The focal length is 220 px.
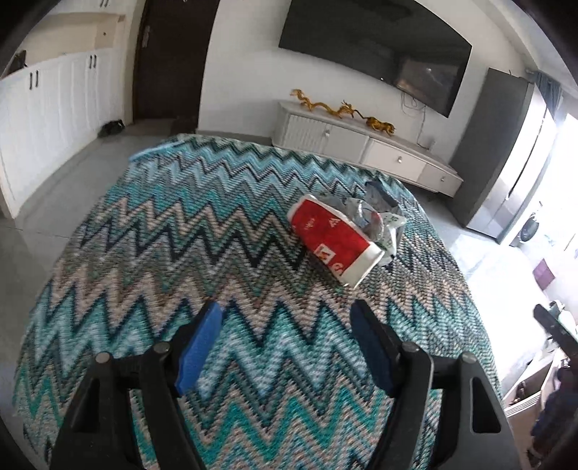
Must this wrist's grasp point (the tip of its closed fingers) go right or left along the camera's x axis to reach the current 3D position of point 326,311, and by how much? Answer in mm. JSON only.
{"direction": "right", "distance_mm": 39}

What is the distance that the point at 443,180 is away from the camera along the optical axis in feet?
5.215

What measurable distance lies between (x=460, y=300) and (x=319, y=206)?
0.264 m

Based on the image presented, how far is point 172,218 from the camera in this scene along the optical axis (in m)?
0.240

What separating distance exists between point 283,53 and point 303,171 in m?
1.336

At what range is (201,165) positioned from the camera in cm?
33.8

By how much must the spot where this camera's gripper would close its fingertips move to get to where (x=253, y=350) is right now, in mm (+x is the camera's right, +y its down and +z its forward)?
(-26, 51, 31)

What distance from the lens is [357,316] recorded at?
101mm

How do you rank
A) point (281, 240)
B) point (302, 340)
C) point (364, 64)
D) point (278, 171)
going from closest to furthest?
point (302, 340) < point (281, 240) < point (278, 171) < point (364, 64)

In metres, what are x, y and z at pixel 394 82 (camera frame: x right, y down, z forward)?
(0.833, -1.230, 1.215)

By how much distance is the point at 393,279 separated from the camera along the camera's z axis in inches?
10.07

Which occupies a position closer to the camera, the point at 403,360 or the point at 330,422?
the point at 403,360

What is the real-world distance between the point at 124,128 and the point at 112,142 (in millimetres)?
362

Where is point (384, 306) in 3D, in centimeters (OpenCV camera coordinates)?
(11.0, 7.0, 22.3)

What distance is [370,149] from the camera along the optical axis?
1405mm

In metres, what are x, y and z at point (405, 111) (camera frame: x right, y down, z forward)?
(1.005, -1.106, 1.417)

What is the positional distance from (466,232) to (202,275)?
227.7 centimetres

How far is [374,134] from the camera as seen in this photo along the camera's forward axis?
1.332m

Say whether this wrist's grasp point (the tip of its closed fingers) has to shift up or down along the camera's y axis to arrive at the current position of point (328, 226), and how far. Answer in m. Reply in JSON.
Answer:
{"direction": "up", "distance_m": 0.052}

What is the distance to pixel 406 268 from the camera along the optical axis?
276mm

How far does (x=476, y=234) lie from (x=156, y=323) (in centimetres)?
256.8

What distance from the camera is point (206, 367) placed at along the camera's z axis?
143mm

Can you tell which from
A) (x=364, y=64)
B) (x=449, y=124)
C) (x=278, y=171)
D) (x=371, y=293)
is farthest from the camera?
(x=449, y=124)

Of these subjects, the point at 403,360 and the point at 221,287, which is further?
the point at 221,287

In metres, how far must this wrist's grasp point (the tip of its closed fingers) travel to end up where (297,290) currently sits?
0.085

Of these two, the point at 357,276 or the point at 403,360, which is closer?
the point at 403,360

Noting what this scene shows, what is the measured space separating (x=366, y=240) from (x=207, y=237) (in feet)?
0.556
